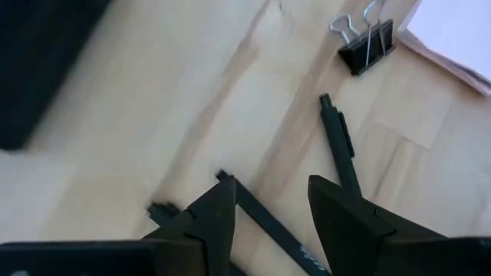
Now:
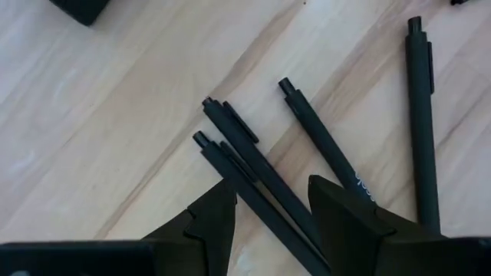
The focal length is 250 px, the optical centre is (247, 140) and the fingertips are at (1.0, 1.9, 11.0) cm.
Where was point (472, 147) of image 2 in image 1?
[398, 197]
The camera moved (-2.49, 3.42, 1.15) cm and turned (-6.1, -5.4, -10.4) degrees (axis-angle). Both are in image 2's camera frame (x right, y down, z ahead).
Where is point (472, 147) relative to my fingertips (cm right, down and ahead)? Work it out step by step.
In image 1: (398, 197)
Lens distortion: small
Without the rotation = (398, 197) rotated by (6.1, 5.4, 10.4) degrees = (417, 202)
Disparity in x = 417 − 472 = -55 px
Pixels from centre = 417 − 247 = 170 px
Depth = (focal length × move right − pixels from centre × move ahead) / disparity = (250 × (-2.49) − 170 × 1.15) / (-55) = (-622.5 − 195.5) / (-55) = -818 / (-55) = 14.9 cm
Right of the camera ≈ 13.6 cm
Down from the camera ≈ 0.4 cm
From the fingertips = (right, down, depth) − fingertips = (13.6, 0.4, 14.9) − (1.0, 1.9, 11.0) = (12.6, -1.5, 3.9) cm
Is that point where the fingertips would close? no
